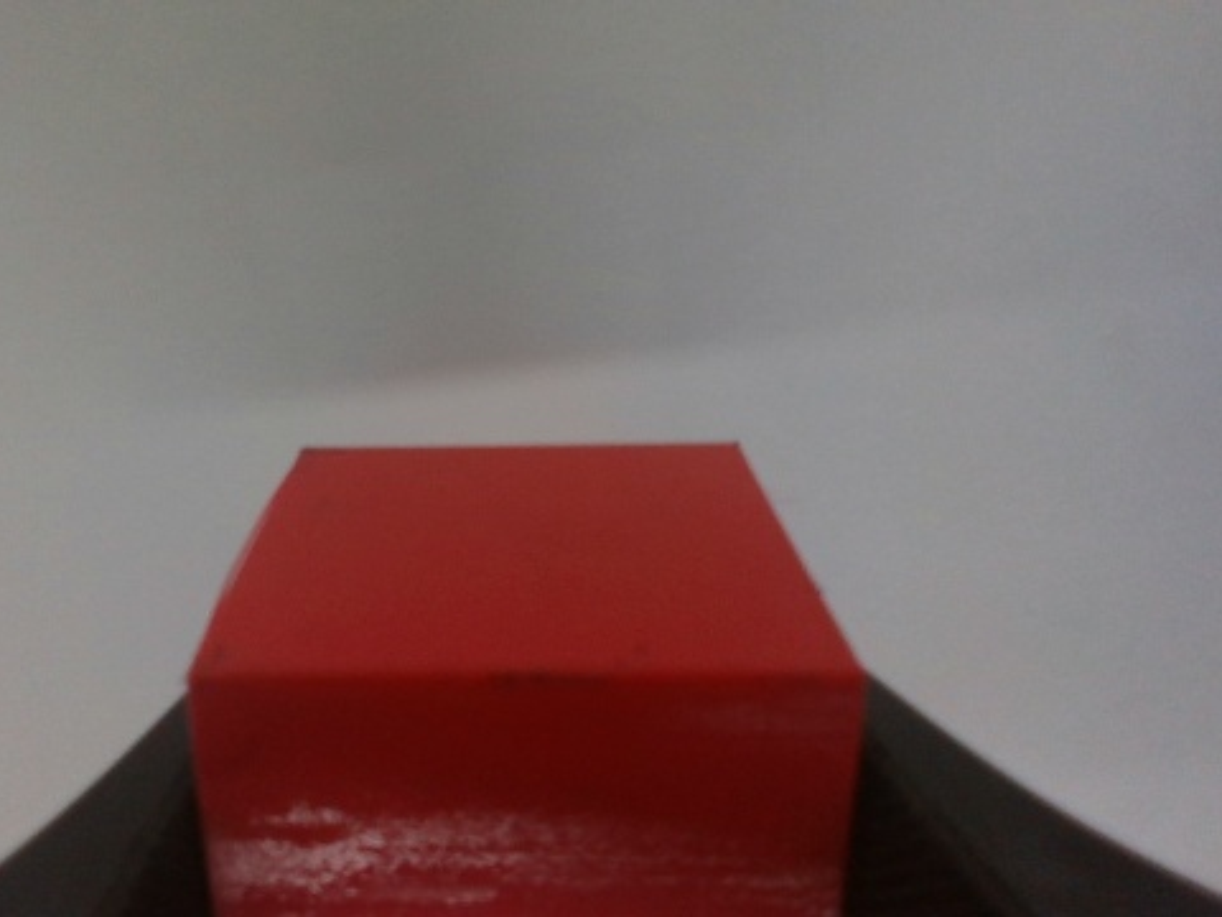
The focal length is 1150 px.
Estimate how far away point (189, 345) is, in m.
0.179
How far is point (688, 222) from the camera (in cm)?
17.3
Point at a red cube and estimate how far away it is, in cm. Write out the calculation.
Position in the image: (528, 678)
Endpoints: (192, 681), (861, 681)
Apparent size = 861 - 192 = 669 px
Physical size ≈ 5.4 cm
Depth = focal length × physical size / apparent size = 1150 × 5.4 / 669 = 9.3 cm
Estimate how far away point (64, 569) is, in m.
0.188
